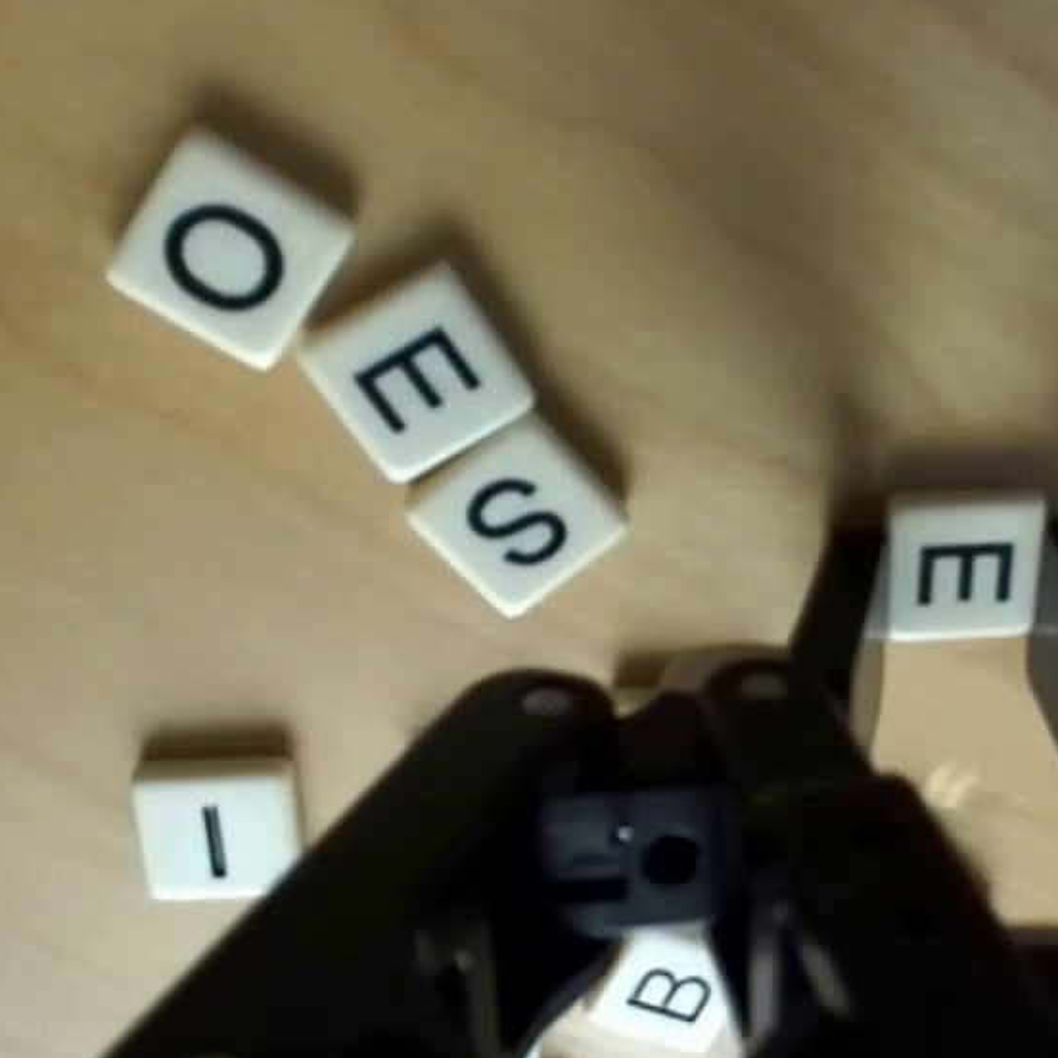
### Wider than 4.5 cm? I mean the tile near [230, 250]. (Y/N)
N

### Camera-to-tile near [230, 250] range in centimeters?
14.0

